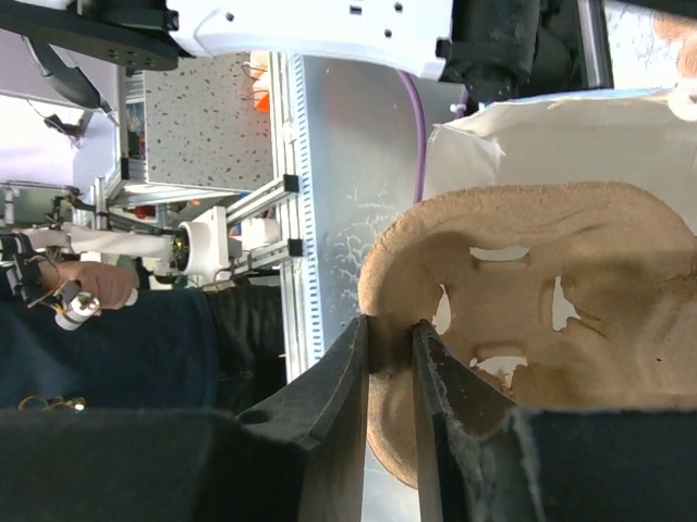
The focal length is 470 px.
Q: What is the distance between the camera and the spot at pixel <320, 27>?
A: about 0.34m
Q: Can you tell how far the spot at pixel <86, 178> is from the camera?
A: about 2.36m
Q: What's the z-distance of the spot at pixel <156, 134> from the camera?
A: about 1.94m
Q: For this image, determine the depth of the spot at pixel <443, 430>.
A: about 0.06m
